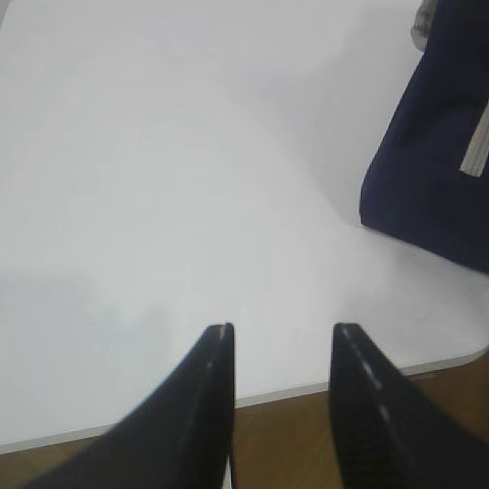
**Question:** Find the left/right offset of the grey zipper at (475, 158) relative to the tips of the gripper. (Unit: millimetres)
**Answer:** 119 millimetres to the right.

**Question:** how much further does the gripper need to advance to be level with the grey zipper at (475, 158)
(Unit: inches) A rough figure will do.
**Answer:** About 8 inches.

